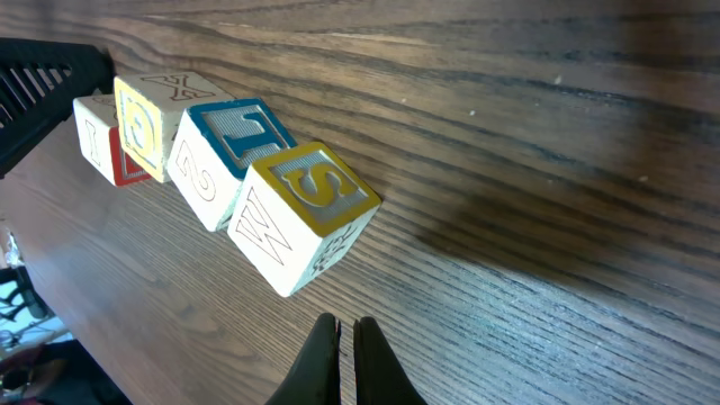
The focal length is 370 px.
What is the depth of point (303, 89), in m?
0.118
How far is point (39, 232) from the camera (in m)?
0.433
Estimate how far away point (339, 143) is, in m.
0.117
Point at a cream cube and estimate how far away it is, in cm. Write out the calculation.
Pixel: (96, 114)
Edges: (85, 97), (125, 185)
Size in pixels = sqrt((125 - 85)^2 + (185 - 97)^2) = 97 px
True size ≈ 4.1 cm
Depth = focal length * true size / size in pixels = 370 * 4.1 / 97 = 15.6 cm
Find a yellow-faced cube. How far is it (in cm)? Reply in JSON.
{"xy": [153, 96], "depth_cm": 12.2}
